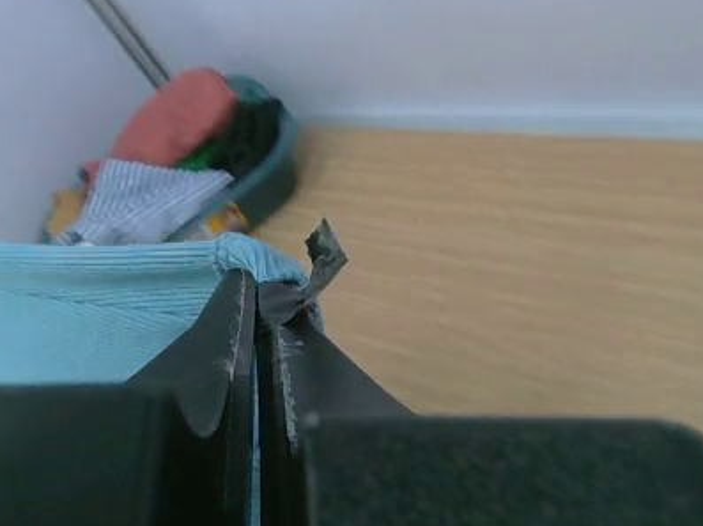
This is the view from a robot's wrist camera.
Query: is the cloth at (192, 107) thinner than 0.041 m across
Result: nope
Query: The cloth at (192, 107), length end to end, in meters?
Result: 0.168
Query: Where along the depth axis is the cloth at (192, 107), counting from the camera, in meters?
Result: 0.887
